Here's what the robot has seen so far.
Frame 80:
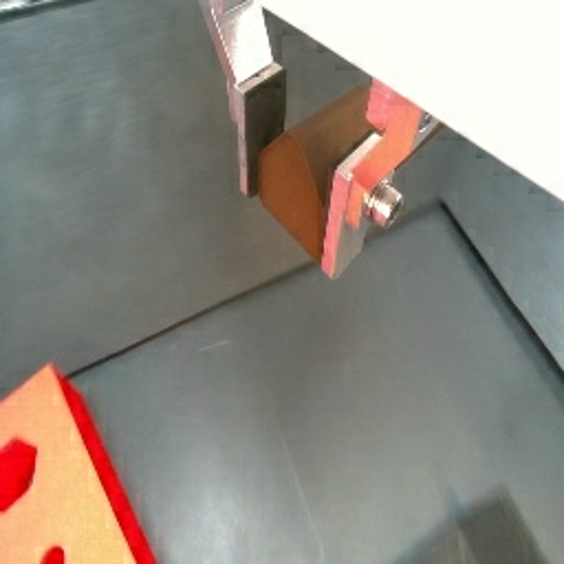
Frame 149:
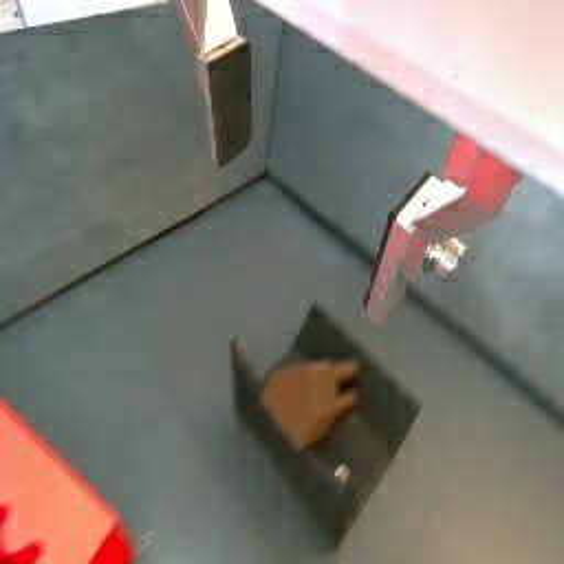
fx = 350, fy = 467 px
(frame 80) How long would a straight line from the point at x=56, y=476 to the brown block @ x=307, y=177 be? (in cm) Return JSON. {"value_cm": 22.5}
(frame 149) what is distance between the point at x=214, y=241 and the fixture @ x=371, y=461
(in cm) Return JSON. {"value_cm": 27.0}
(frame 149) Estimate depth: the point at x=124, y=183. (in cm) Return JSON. {"value_cm": 41.3}
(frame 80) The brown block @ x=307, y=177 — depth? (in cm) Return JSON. {"value_cm": 13.0}
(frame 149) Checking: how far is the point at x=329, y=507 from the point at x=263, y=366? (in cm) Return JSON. {"value_cm": 12.8}
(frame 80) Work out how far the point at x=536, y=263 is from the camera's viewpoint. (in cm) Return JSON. {"value_cm": 32.7}
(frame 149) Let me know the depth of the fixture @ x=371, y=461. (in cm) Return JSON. {"value_cm": 28.6}
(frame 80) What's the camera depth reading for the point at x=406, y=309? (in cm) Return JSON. {"value_cm": 34.1}
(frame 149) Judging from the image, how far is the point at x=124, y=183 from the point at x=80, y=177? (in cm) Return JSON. {"value_cm": 4.7}
